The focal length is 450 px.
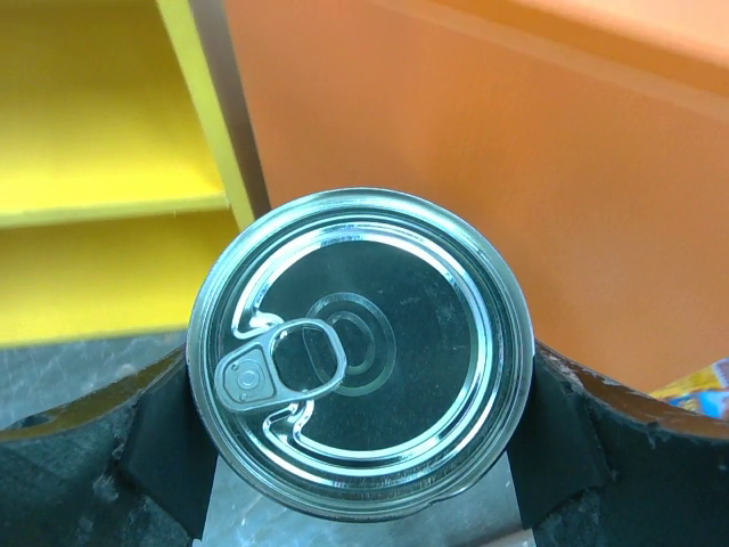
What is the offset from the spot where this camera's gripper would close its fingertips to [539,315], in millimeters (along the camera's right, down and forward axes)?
(86, 2, 72)

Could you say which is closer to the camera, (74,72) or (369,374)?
(369,374)

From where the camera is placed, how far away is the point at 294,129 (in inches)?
7.85

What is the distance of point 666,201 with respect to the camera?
141mm

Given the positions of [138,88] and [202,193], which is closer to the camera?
[202,193]

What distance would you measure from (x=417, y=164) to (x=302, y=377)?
0.11 meters

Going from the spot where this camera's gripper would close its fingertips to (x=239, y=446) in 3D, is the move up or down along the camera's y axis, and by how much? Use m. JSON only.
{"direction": "down", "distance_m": 0.019}

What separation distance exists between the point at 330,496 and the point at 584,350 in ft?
0.57

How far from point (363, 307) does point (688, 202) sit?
10.9 cm

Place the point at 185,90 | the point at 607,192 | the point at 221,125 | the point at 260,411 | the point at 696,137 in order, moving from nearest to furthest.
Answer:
the point at 260,411
the point at 696,137
the point at 607,192
the point at 221,125
the point at 185,90

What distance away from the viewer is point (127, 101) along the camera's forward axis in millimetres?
312

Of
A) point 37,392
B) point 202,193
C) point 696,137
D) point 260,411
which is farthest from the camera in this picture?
point 37,392

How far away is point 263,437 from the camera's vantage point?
3.91 inches

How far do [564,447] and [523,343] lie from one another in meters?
0.03

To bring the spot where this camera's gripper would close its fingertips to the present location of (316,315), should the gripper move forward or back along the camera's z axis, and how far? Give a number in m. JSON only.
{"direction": "back", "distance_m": 0.040}

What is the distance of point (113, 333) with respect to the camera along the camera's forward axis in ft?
1.38

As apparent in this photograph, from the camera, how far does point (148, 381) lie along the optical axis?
9.5cm

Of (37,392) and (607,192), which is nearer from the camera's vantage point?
(607,192)

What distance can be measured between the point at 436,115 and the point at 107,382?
1.292 ft

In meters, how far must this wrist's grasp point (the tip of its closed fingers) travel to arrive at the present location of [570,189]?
0.09

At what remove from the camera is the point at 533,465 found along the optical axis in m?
0.10

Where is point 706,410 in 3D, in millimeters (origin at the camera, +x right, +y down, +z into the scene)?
(265, 109, 348)

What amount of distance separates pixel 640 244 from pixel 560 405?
0.10m

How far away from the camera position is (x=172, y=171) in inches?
11.09

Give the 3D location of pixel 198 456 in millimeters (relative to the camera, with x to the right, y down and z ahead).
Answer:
(-42, 45, 107)

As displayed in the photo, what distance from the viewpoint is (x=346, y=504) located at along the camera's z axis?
95 millimetres

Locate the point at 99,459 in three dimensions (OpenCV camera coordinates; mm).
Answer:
(-43, 29, 69)
